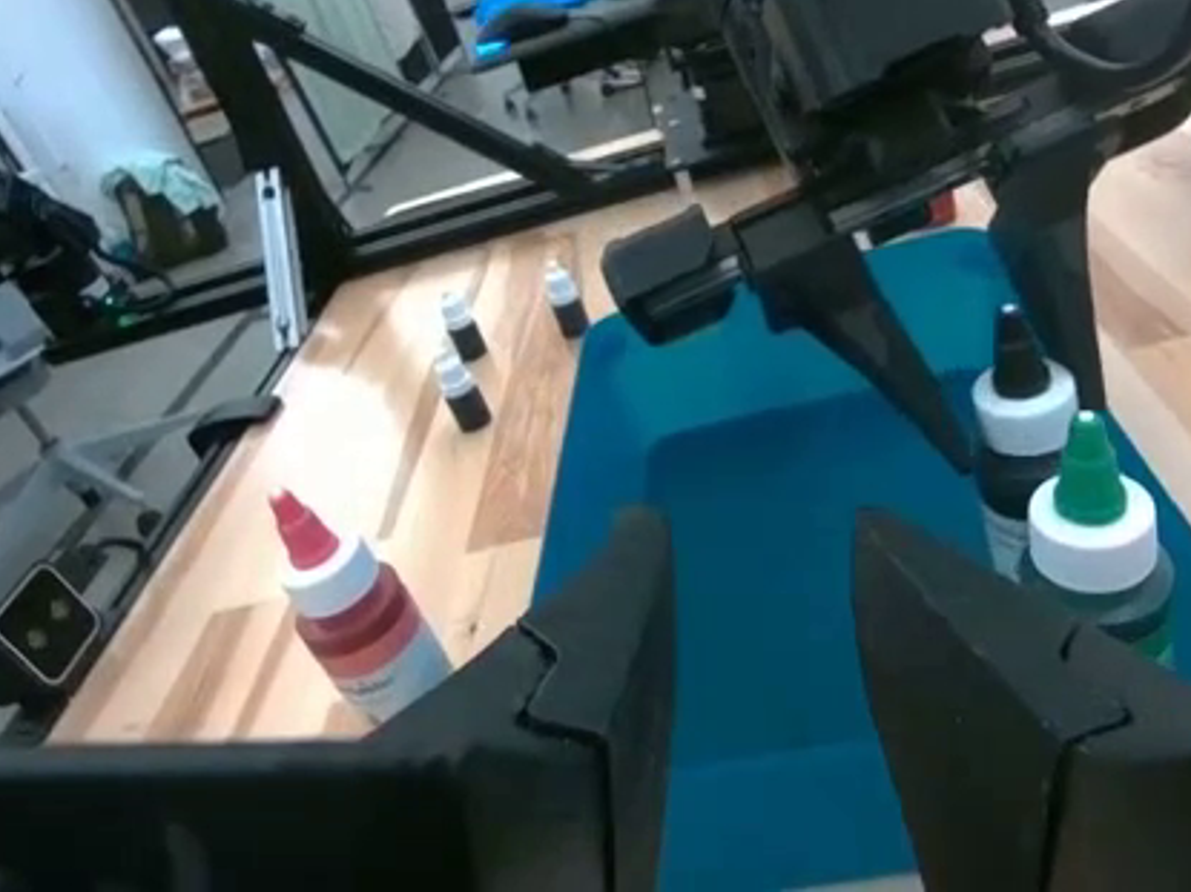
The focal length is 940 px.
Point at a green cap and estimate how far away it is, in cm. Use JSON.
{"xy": [1089, 489], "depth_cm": 20.6}
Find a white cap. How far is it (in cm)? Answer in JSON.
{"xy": [1094, 560], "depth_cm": 20.5}
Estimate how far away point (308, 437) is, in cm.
57.5
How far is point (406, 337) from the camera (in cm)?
66.4
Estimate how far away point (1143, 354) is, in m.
0.41
